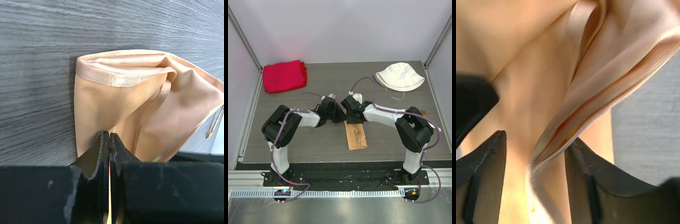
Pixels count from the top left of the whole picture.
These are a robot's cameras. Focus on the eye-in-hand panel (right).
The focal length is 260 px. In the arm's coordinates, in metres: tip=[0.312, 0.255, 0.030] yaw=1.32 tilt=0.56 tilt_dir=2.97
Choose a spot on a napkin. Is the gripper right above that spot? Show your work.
Napkin: pixel (526, 28)
Spot straight below the gripper: (534, 140)
Offset right in the image ≈ -0.004 m
Offset up in the image ≈ 0.060 m
Image right, in the arm's axes = (cos(yaw), sin(yaw)) = (cos(1.32), sin(1.32)) = (0.248, 0.969)
Image up, in the arm's axes = (-sin(yaw), cos(yaw)) = (-0.969, 0.248)
Move = offset right × image right + offset up × image up = -0.004 × (0.248, 0.969) + 0.060 × (-0.969, 0.248) = (-0.059, 0.011) m
New position = tip + move = (0.312, 0.255) + (-0.059, 0.011) = (0.253, 0.266) m
Length of the move = √((-0.059)² + 0.011²) = 0.060 m
Lined up (within 0.02 m)? 0.060 ≥ 0.02, so no
